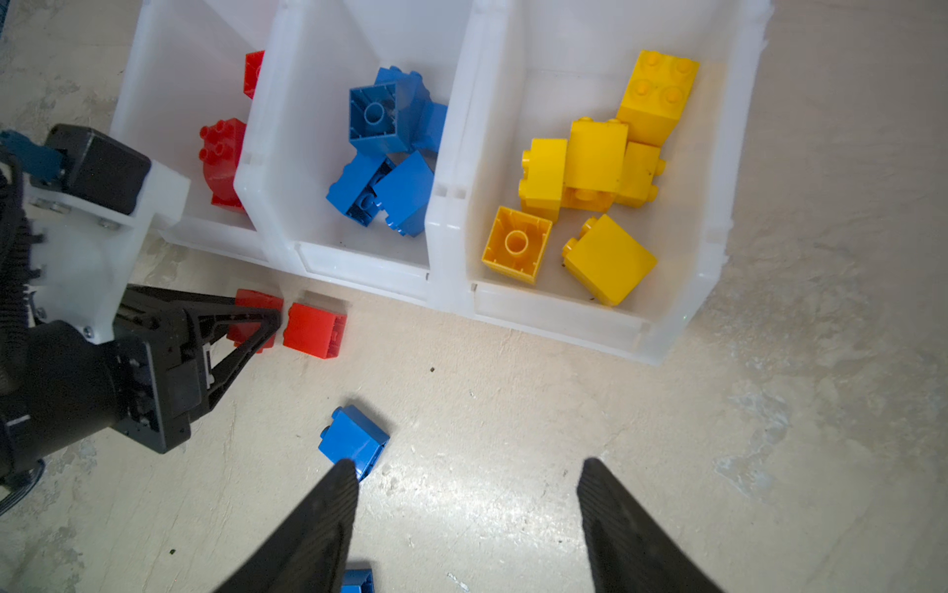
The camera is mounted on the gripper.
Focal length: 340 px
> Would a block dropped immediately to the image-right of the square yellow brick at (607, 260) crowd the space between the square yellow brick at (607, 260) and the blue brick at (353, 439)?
No
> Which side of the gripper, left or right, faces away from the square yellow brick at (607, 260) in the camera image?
Left
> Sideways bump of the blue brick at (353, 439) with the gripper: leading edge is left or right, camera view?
Left
